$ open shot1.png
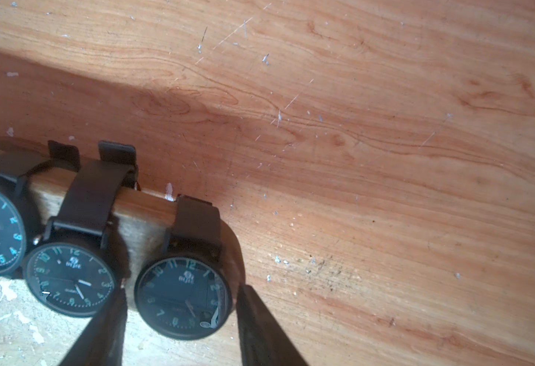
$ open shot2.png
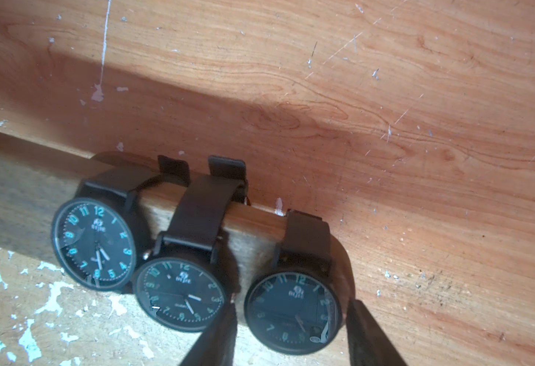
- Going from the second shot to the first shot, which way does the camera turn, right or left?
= right
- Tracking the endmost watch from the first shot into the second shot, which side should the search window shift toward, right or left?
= right
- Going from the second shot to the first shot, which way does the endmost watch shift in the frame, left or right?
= left
